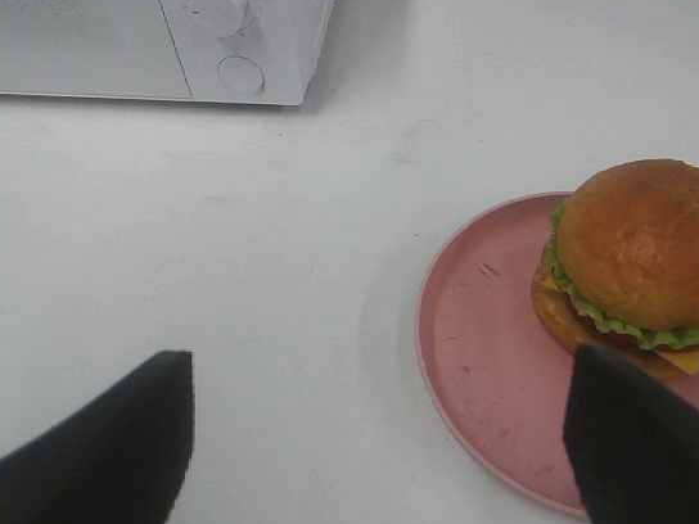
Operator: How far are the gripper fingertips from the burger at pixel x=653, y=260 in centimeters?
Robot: 23.7 centimeters
